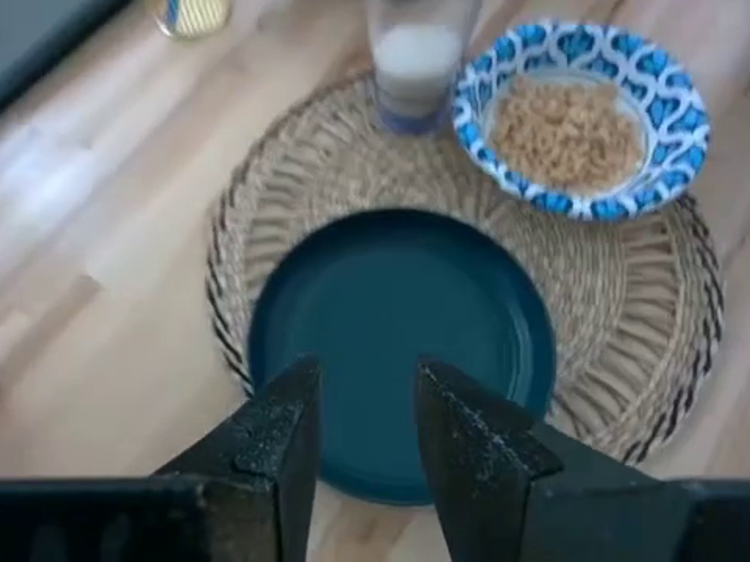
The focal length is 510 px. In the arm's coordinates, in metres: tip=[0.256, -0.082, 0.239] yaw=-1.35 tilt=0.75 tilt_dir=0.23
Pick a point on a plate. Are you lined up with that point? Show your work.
Plate: at (396, 289)
Spot straight below the gripper: (342, 458)
Error right in the image ~ 0.040 m
Error up in the image ~ 0.115 m
Image right, in the arm's axes = (cos(yaw), sin(yaw)) = (cos(-1.35), sin(-1.35)) = (0.219, -0.976)
Image up, in the arm's axes = (-sin(yaw), cos(yaw)) = (0.976, 0.219)
Move = error right * image right + error up * image up = 0.040 * (0.219, -0.976) + 0.115 * (0.976, 0.219) = (0.121, -0.014) m
Goal = tip + move = (0.256, -0.082) + (0.121, -0.014) = (0.377, -0.096) m
Distance to move = sqrt(0.121**2 + (-0.014)**2) = 0.122 m
Lined up (within 0.02 m)? 0.122 >= 0.02, so no
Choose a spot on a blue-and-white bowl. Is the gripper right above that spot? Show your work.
Blue-and-white bowl: at (558, 52)
Spot straight below the gripper: (342, 458)
Error right in the image ~ 0.184 m
Error up in the image ~ 0.317 m
Image right, in the arm's axes = (cos(yaw), sin(yaw)) = (cos(-1.35), sin(-1.35)) = (0.219, -0.976)
Image up, in the arm's axes = (-sin(yaw), cos(yaw)) = (0.976, 0.219)
Move = error right * image right + error up * image up = 0.184 * (0.219, -0.976) + 0.317 * (0.976, 0.219) = (0.350, -0.110) m
Goal = tip + move = (0.256, -0.082) + (0.350, -0.110) = (0.606, -0.192) m
Distance to move = sqrt(0.350**2 + (-0.110)**2) = 0.367 m
Lined up (within 0.02 m)? 0.367 >= 0.02, so no
